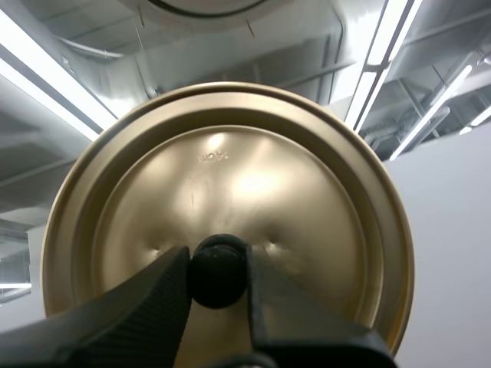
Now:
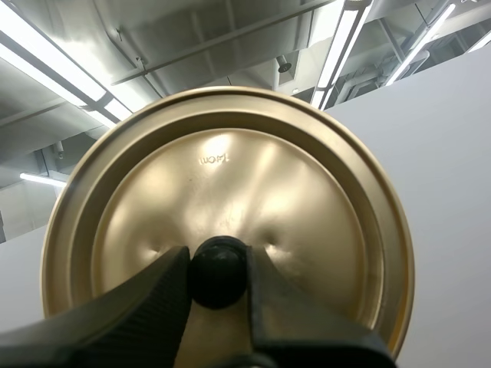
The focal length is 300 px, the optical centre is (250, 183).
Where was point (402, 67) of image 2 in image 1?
[422, 121]
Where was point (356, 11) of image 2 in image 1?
[374, 73]
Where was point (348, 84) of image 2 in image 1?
[369, 137]
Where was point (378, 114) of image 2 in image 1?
[396, 180]
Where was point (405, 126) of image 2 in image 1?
[422, 192]
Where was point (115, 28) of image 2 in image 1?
[153, 88]
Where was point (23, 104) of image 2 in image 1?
[66, 152]
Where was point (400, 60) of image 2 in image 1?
[420, 115]
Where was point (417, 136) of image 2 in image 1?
[434, 202]
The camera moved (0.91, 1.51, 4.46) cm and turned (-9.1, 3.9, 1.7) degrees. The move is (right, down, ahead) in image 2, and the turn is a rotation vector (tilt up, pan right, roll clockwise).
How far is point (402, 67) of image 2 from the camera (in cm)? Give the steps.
Same point in image 1: (422, 121)
Lens distortion: small
Without the rotation = (422, 121) rotated by (9.1, -3.9, -1.7) degrees = (401, 68)
Shift in x = 401 - 402 = -1 px, too small to triangulate
Depth ≈ 396.0 cm
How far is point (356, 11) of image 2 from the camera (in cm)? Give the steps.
Same point in image 1: (374, 73)
Lens distortion: small
Without the rotation = (374, 73) rotated by (9.1, -3.9, -1.7) degrees = (355, 15)
Shift in y = 15 - 11 = 4 px, too small to triangulate
Depth ≈ 205.3 cm
